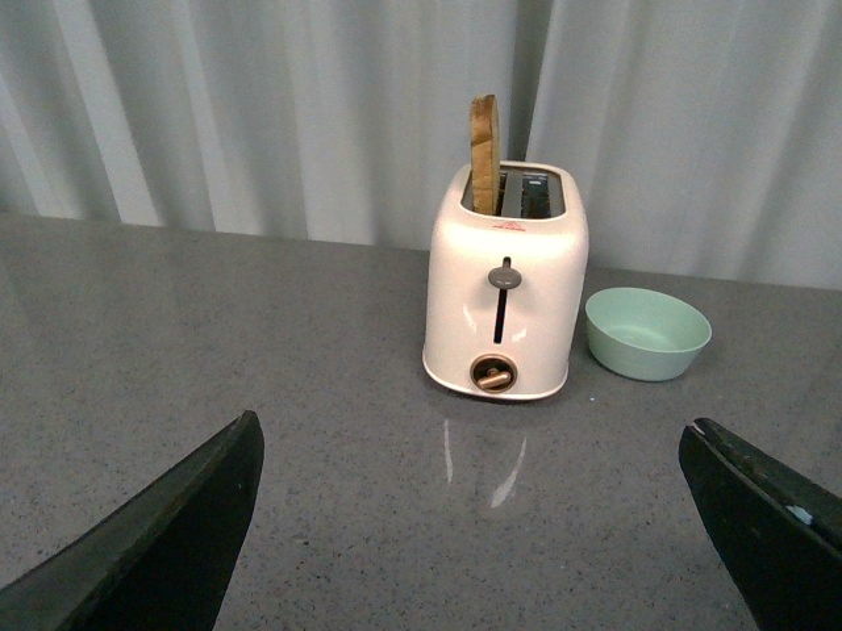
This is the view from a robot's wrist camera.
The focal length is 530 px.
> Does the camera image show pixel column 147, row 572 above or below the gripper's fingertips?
Below.
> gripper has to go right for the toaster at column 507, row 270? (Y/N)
Y
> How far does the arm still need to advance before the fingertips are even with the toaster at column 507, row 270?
10.5 inches.
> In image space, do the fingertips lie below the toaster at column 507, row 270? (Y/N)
Y.
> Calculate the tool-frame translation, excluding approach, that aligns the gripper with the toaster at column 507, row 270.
Right 2.1 inches, then down 3.4 inches.
